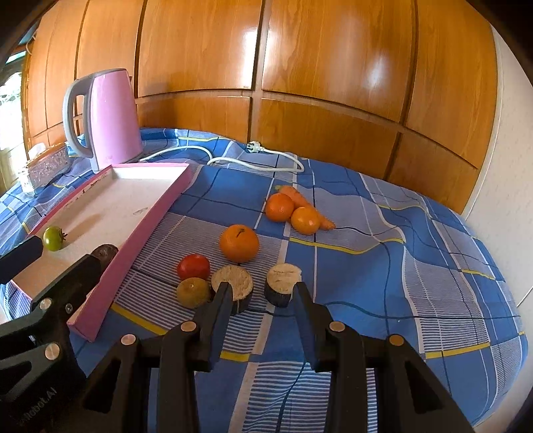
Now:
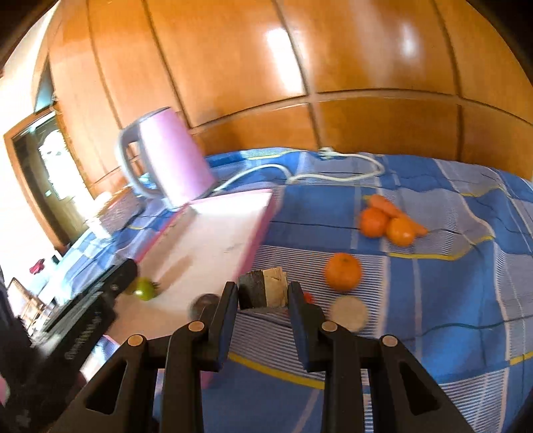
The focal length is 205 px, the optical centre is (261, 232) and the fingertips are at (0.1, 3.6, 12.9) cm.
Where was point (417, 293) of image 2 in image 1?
[314, 276]
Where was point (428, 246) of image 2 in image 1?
[333, 238]
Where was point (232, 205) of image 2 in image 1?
[149, 174]
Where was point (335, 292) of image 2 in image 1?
[229, 261]
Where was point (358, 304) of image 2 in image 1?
[246, 274]
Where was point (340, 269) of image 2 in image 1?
[235, 240]
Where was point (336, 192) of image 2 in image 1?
[251, 179]
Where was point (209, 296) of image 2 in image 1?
[108, 247]
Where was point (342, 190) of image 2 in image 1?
[257, 178]
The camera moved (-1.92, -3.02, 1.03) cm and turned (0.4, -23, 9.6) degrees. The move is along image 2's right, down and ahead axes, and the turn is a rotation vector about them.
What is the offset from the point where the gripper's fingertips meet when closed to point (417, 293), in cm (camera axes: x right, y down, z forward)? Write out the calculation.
In image 1: (314, 276)
Lens distortion: too large to triangulate
Estimated depth ≈ 15.4 cm
Right of the camera ≈ 15.5 cm
Down from the camera ≈ 6.1 cm
From the fingertips = (right, down, depth) − fingertips = (15.5, 6.1, 15.4) − (0.1, 3.6, 12.9) = (15.4, 2.5, 2.5) cm
Would the fingertips close on that exact spot? no
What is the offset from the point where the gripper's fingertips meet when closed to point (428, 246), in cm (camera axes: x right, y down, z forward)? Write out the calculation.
In image 1: (333, 238)
Lens distortion: too large to triangulate
Estimated depth ≈ 18.9 cm
Right of the camera ≈ 20.5 cm
Down from the camera ≈ 1.7 cm
From the fingertips = (right, down, depth) − fingertips = (20.5, 1.7, 18.9) − (0.1, 3.6, 12.9) = (20.4, -1.9, 6.0) cm
Would the fingertips close on that exact spot? no
